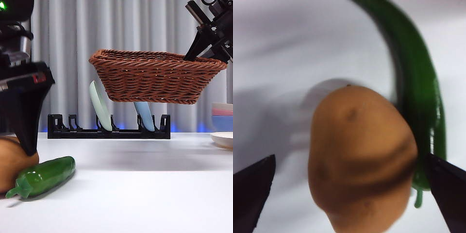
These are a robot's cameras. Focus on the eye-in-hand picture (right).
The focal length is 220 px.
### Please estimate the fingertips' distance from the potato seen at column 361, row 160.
2.0 centimeters

